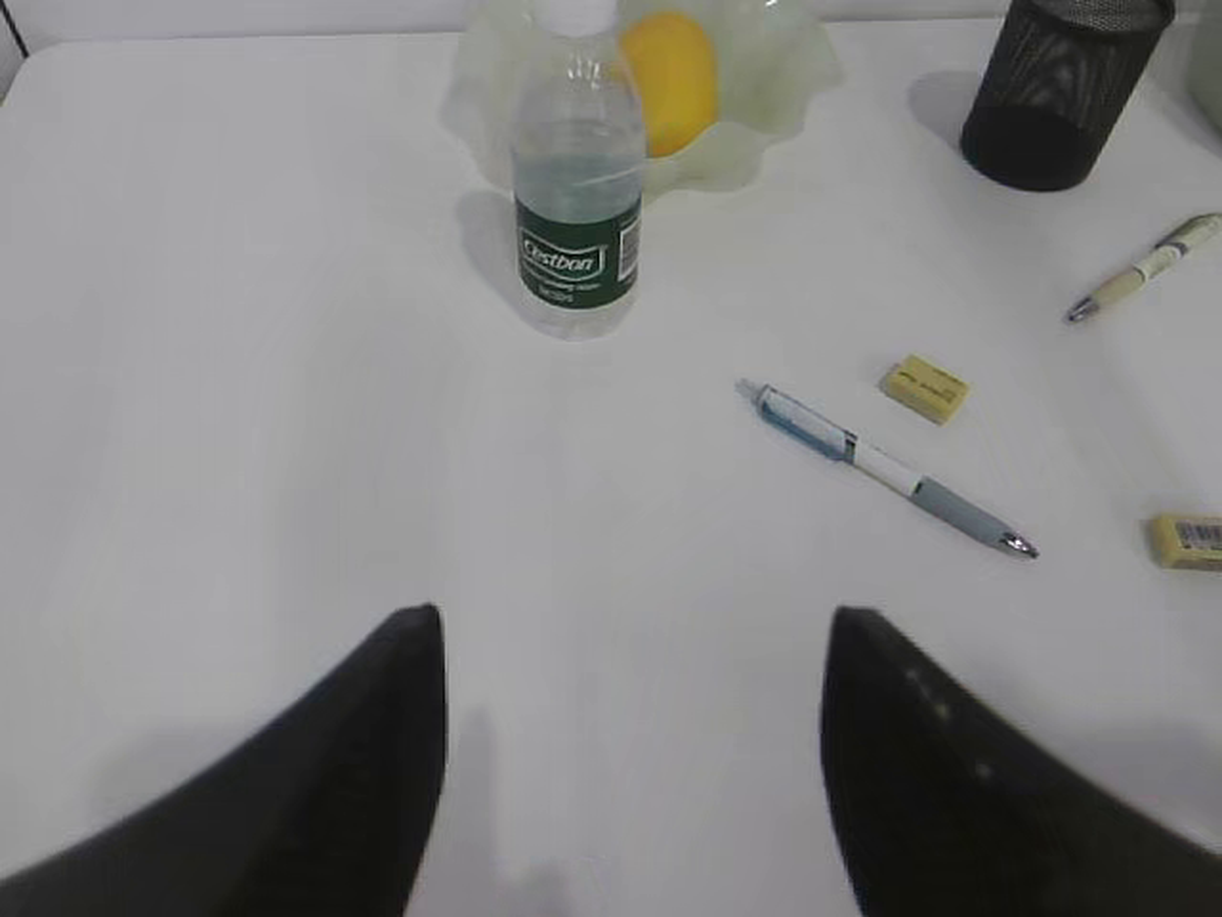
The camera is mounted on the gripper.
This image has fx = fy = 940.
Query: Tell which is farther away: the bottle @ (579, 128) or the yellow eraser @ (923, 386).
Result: The yellow eraser
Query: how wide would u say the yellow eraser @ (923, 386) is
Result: Approximately 3.4 cm
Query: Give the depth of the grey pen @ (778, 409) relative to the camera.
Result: Approximately 44.2 cm
